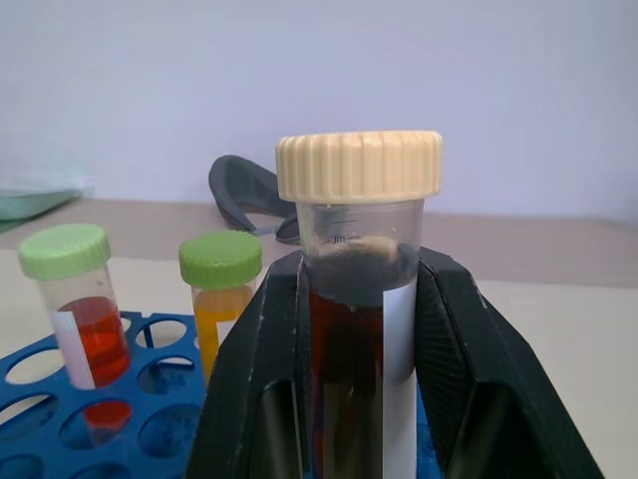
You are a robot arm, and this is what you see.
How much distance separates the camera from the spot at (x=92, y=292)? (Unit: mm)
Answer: Roughly 176 millimeters.
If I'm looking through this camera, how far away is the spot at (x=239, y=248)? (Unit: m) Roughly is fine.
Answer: Roughly 0.17 meters.
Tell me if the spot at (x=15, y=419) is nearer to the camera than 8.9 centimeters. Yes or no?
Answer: No.
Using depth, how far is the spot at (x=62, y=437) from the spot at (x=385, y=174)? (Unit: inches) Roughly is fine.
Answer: Roughly 7 inches.
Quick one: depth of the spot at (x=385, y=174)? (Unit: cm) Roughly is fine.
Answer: Roughly 7 centimeters.
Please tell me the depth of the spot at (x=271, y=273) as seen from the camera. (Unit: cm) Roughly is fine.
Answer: Roughly 8 centimeters.
